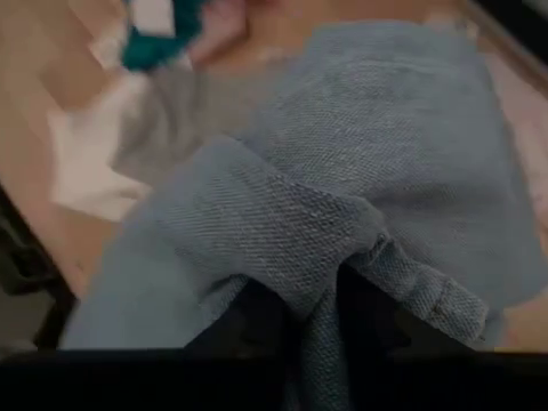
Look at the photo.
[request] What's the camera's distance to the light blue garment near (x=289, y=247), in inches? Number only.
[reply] 3.3
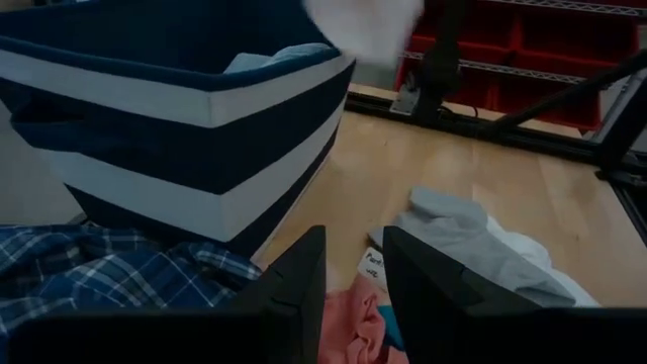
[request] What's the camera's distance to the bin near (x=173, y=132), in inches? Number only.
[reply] 9.1
